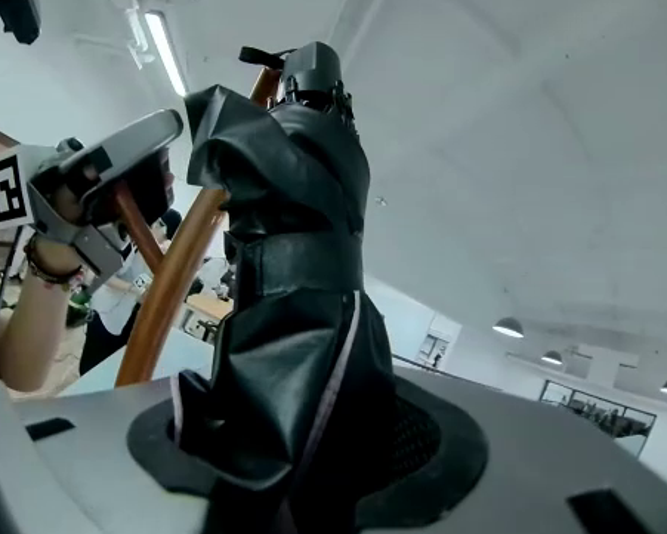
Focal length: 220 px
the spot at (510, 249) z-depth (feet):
10
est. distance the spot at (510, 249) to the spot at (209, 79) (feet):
17
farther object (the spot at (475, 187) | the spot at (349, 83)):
spot at (475, 187)
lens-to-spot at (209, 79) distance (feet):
7
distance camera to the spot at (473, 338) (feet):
18
